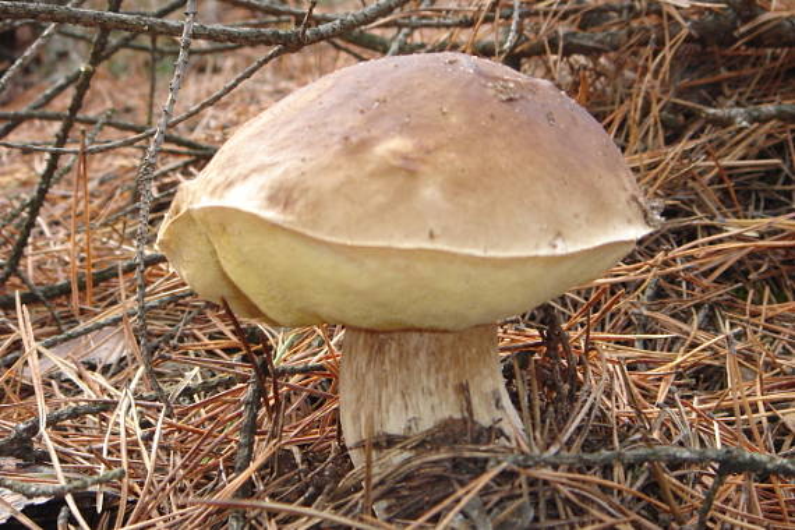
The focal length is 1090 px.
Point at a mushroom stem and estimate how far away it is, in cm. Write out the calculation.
Location: (421, 384)
Edges: (341, 387), (502, 381)
Size in the image = sqrt((502 - 341)^2 + (387 - 381)^2) = 161 px
Actual size: about 5.1 cm
Distance = focal length * actual size / size in the image = 1090 * 5.1 / 161 = 34.5 cm
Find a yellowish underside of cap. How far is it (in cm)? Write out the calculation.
Location: (370, 278)
Edges: (173, 261), (625, 253)
Size in the image = sqrt((625 - 173)^2 + (261 - 253)^2) = 452 px
Actual size: about 12.2 cm
Distance = focal length * actual size / size in the image = 1090 * 12.2 / 452 = 29.4 cm
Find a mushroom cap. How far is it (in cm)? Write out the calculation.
Location: (405, 200)
Edges: (162, 229), (631, 175)
Size in the image = sqrt((631 - 162)^2 + (229 - 175)^2) = 472 px
Actual size: about 12.9 cm
Distance = focal length * actual size / size in the image = 1090 * 12.9 / 472 = 29.8 cm
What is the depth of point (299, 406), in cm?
43.0
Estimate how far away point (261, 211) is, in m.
0.29
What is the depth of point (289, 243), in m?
0.28
